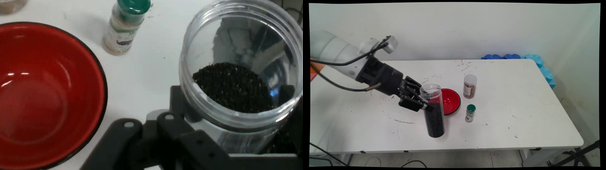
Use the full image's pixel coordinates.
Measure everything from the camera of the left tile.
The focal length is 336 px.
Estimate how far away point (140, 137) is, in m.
0.139
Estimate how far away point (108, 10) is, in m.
0.464
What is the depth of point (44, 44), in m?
0.370
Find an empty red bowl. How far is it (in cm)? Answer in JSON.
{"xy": [39, 97], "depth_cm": 38.0}
